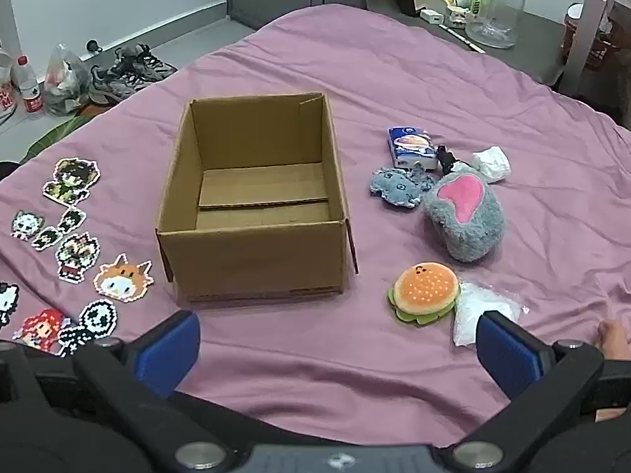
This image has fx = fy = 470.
Given a 30 millimetres finger opening, is the burger plush at (425,292) narrow enough? Answer: nope
To sit in the horizontal centre of the image, should the blue packet move right or left? Answer: left
If the small blue-grey plush at (399,186) were slid to the burger plush at (425,292), which way would it move in the image, down or up? Answer: down
In the camera's frame, what displacement brings the small blue-grey plush at (399,186) to where the blue packet at (412,147) is? Give left/right, up/down and forward/back. I need it in mm. Answer: 21 to the right, 48 up, 44 forward
